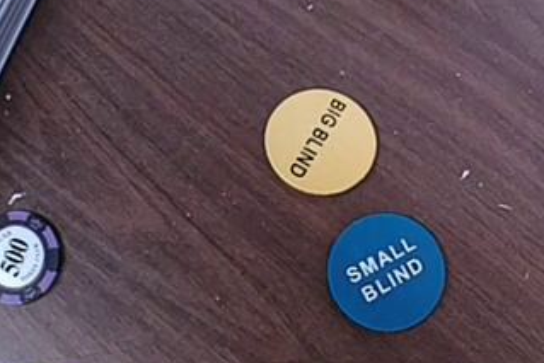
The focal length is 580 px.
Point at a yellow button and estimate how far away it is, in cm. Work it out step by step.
Pixel: (321, 135)
Edges: (265, 142), (376, 142)
Apparent span = 376 - 265 = 111 px
Actual span ≈ 4.8 cm
Depth = focal length * actual span / apparent span = 580 * 4.8 / 111 = 25.1 cm
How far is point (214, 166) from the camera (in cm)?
24.2
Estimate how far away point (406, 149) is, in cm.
24.6
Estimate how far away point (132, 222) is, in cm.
23.2
